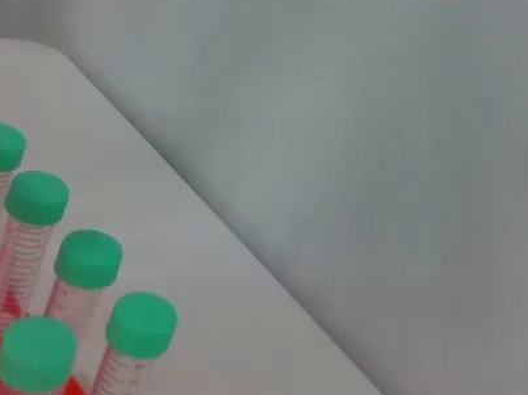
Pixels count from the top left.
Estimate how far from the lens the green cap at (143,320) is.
Approximately 23.4 cm.

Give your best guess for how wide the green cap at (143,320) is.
Approximately 1.8 cm.

